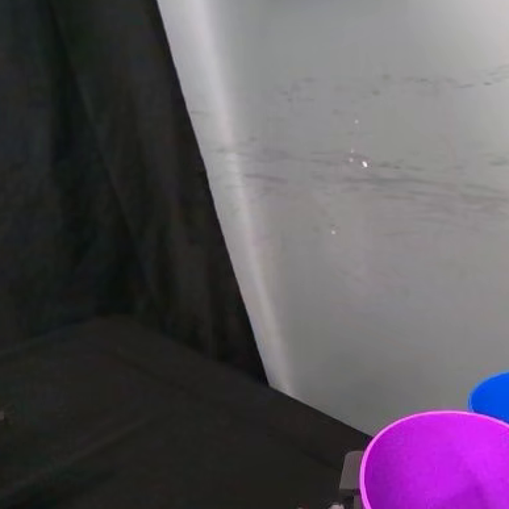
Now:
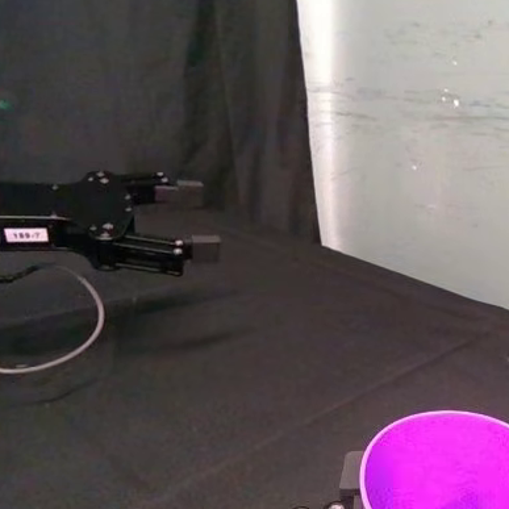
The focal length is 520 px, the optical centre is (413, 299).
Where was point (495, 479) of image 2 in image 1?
moved
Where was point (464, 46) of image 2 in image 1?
[364, 103]
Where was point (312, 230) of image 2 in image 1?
[238, 308]
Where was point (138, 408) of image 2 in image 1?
out of view
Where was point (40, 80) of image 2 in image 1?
out of view
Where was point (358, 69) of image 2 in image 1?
[259, 128]
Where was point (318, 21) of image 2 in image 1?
[209, 78]
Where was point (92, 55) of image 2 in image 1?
out of view
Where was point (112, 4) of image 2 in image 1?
out of view
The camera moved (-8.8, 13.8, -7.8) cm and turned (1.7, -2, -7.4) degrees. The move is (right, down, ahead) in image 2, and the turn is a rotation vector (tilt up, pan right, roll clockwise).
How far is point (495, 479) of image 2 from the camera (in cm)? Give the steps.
Match in image 1: it moved, so can't triangulate
Depth ≈ 16.3 cm
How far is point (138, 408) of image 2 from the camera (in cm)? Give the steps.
Match in image 1: out of view, so can't triangulate
Depth ≈ 33.1 cm
